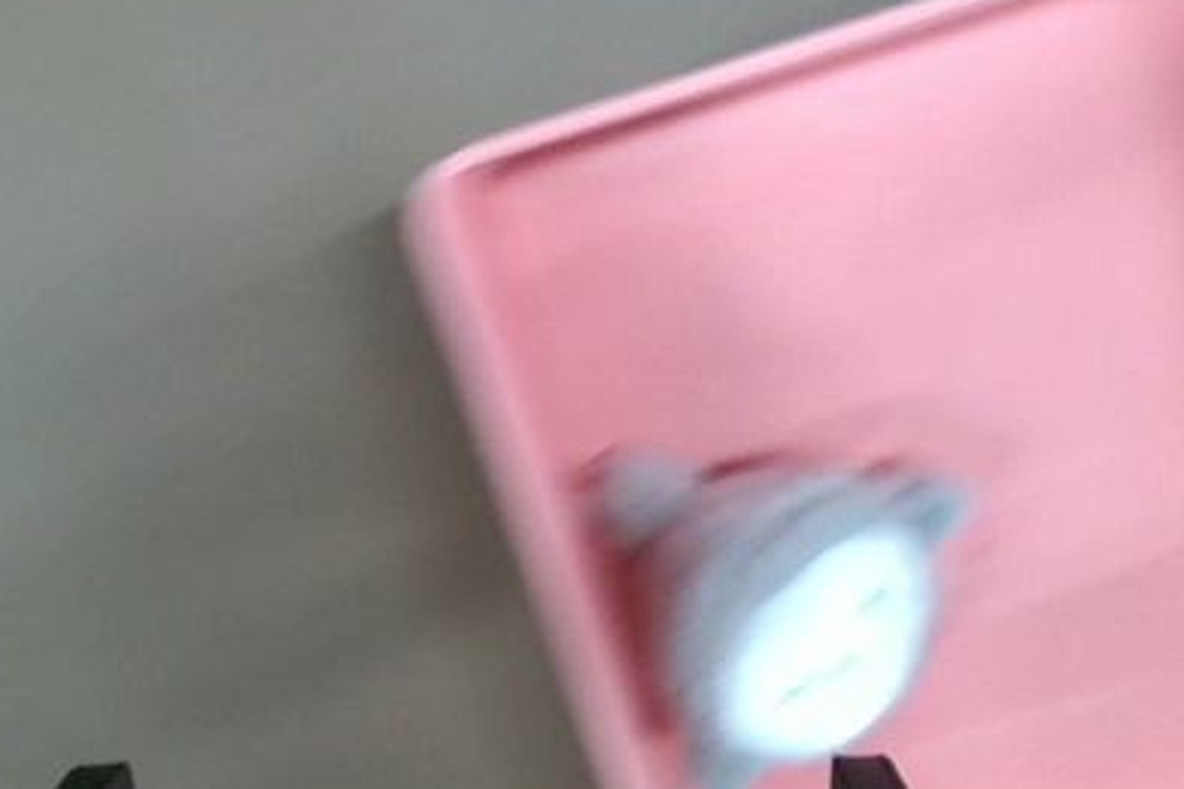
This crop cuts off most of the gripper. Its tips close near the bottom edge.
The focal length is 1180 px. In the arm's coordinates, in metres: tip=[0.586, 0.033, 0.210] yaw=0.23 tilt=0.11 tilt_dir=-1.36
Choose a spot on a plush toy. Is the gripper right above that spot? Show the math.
Plush toy: at (787, 575)
Where the gripper would land: (513, 490)
Error right in the picture: about 0.072 m
Error up in the picture: about -0.035 m
Picture right, in the arm's axes = (cos(yaw), sin(yaw)) = (cos(0.23), sin(0.23)) = (0.974, 0.228)
Picture up, in the arm's axes = (-sin(yaw), cos(yaw)) = (-0.228, 0.974)
Move = error right * picture right + error up * picture up = 0.072 * (0.974, 0.228) + (-0.035) * (-0.228, 0.974) = (0.078, -0.018) m
Goal = tip + move = (0.586, 0.033) + (0.078, -0.018) = (0.664, 0.015) m
Distance to move = sqrt(0.078^2 + (-0.018)^2) = 0.080 m
Lined up (within 0.02 m)? 0.080 >= 0.02, so no
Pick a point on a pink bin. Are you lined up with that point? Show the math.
Pink bin: at (1124, 232)
Where the gripper would land: (513, 490)
Error right in the picture: about 0.186 m
Error up in the picture: about 0.049 m
Picture right, in the arm's axes = (cos(yaw), sin(yaw)) = (cos(0.23), sin(0.23)) = (0.974, 0.228)
Picture up, in the arm's axes = (-sin(yaw), cos(yaw)) = (-0.228, 0.974)
Move = error right * picture right + error up * picture up = 0.186 * (0.974, 0.228) + 0.049 * (-0.228, 0.974) = (0.170, 0.090) m
Goal = tip + move = (0.586, 0.033) + (0.170, 0.090) = (0.756, 0.123) m
Distance to move = sqrt(0.170^2 + 0.090^2) = 0.192 m
Lined up (within 0.02 m)? 0.192 >= 0.02, so no
